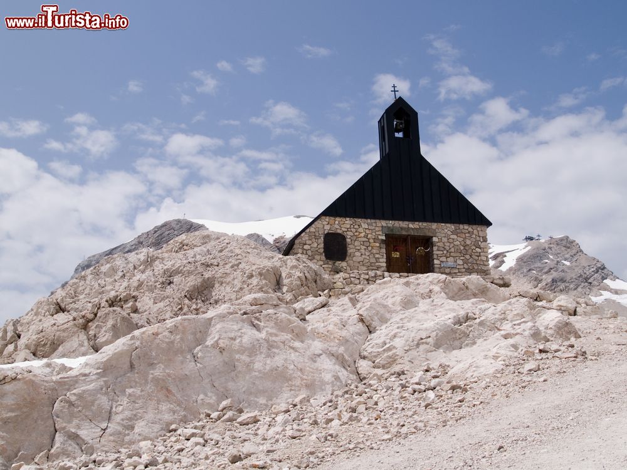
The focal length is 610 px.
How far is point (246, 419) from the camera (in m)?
8.727
